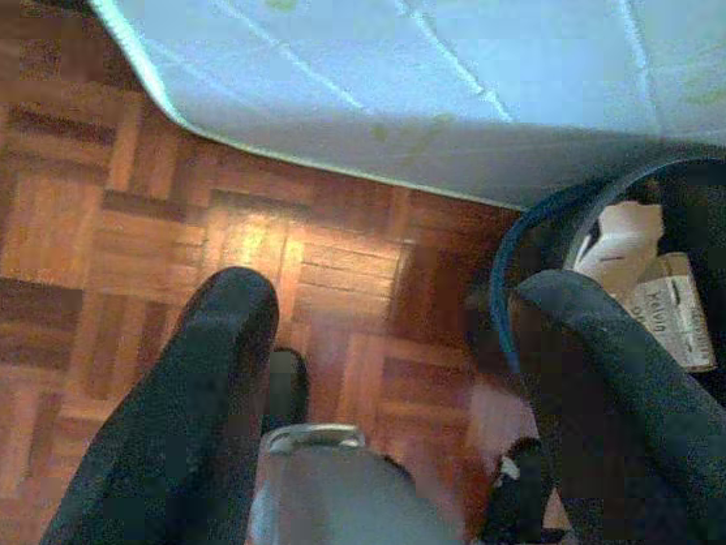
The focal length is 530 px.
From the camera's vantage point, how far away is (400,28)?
0.32m

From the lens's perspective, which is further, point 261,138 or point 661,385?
point 261,138

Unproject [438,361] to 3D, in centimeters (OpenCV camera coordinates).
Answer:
(9.6, 11.4, 68.0)

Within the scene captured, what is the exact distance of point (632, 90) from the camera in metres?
0.36

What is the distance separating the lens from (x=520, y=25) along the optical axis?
298mm

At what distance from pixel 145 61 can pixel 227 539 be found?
0.45 m

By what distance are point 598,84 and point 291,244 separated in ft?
1.30

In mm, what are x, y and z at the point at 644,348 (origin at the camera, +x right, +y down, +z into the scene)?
(39, 11, 73)

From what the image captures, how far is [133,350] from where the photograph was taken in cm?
61.6

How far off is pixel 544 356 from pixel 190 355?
2.31 inches

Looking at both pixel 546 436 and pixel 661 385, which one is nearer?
pixel 661 385

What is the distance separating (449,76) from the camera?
0.38 metres

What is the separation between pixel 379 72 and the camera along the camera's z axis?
38.4 cm

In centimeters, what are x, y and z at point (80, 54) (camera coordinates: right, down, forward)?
(-33.4, -25.7, 61.6)

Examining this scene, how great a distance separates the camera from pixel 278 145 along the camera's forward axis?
1.968 feet

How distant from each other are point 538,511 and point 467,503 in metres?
0.09

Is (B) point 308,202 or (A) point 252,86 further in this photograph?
(B) point 308,202

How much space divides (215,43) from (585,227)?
31.1cm

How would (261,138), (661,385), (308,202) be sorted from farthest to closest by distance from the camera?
(308,202)
(261,138)
(661,385)

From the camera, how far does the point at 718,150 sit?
0.43 m

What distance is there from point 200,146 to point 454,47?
39.3cm

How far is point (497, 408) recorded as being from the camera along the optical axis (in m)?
0.69

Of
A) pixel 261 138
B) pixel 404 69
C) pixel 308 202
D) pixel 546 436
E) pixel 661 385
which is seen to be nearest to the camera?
pixel 661 385
